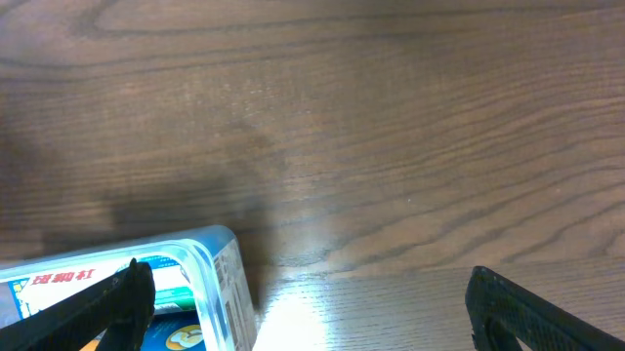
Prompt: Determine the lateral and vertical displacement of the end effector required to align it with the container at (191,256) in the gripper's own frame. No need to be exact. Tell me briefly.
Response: The gripper should go 7 cm left and 5 cm down.

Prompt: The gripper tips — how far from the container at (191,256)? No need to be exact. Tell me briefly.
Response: My estimate: 11 cm.

